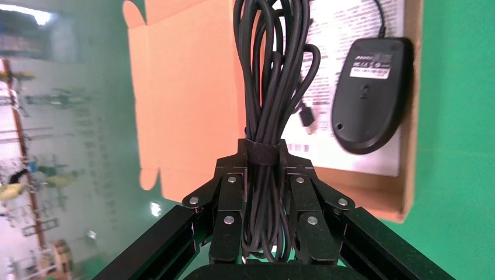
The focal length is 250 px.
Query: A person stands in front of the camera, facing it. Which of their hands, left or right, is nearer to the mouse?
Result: left
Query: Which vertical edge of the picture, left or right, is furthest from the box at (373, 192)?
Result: left
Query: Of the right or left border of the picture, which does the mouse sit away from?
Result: left
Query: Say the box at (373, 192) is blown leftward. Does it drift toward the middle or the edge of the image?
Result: the middle
